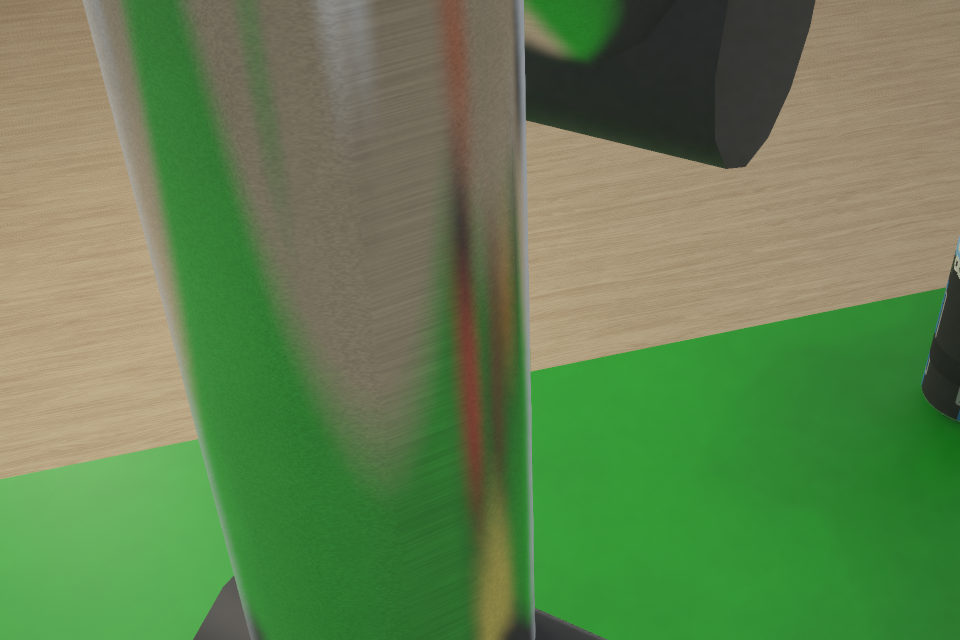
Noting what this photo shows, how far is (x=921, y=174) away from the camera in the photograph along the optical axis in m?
2.072

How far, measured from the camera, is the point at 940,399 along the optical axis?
62.1 cm

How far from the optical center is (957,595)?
53.2 cm

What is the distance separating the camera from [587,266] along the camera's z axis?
1.873 m

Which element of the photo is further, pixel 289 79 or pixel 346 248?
pixel 346 248

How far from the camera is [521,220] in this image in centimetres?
24.2

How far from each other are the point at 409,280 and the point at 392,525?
0.063 meters

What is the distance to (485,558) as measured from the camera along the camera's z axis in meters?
0.276

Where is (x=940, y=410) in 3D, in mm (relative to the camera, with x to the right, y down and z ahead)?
(247, 49, 624)

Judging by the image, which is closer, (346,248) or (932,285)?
(346,248)

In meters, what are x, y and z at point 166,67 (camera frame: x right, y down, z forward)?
(-0.051, -0.041, 0.190)

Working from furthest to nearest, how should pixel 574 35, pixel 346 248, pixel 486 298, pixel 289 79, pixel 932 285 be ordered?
pixel 932 285 → pixel 574 35 → pixel 486 298 → pixel 346 248 → pixel 289 79

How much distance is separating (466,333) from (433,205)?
1.28 inches

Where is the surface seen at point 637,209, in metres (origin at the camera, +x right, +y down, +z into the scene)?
(0.272, -0.191, 2.007)

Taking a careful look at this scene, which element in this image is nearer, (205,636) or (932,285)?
(205,636)

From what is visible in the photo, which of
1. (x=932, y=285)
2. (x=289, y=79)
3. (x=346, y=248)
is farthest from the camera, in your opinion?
(x=932, y=285)

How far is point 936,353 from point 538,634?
0.360 m

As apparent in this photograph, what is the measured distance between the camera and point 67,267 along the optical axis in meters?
1.915

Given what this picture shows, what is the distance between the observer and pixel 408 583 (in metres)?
0.265

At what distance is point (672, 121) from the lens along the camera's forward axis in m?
0.367

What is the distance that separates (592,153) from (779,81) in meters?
1.774

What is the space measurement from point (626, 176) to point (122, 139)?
1924mm

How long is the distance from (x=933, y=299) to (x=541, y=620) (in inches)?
17.93
